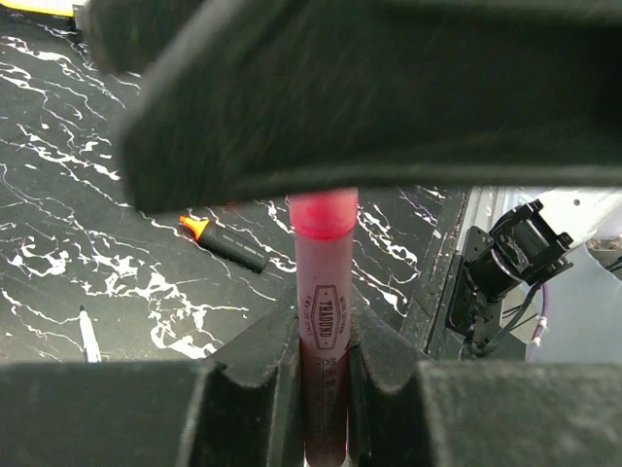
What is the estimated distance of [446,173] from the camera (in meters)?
0.06

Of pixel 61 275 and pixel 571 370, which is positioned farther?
pixel 61 275

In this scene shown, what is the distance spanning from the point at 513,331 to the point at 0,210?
1.913 feet

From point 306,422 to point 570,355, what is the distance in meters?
0.58

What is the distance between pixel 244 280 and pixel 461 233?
0.35 meters

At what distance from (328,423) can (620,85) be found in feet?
0.30

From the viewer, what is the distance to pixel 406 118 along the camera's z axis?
0.06 meters

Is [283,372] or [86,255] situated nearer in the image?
[283,372]

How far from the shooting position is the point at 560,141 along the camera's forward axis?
0.205ft

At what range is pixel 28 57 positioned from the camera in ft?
1.65

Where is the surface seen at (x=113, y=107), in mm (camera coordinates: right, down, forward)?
(-233, -149, 507)

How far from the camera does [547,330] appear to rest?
563 millimetres

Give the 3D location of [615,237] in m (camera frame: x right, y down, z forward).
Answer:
(0.556, 0.008, 0.732)

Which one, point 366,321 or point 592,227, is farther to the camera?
point 592,227

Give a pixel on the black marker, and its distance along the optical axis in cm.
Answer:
[224, 243], 43.7 cm

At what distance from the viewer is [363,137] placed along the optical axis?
0.179 ft

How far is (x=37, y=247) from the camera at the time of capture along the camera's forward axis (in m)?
0.38

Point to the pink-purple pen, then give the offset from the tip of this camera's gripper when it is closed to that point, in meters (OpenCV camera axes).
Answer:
(324,292), offset (-0.002, -0.007, -0.064)

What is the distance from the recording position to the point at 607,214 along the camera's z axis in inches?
17.05
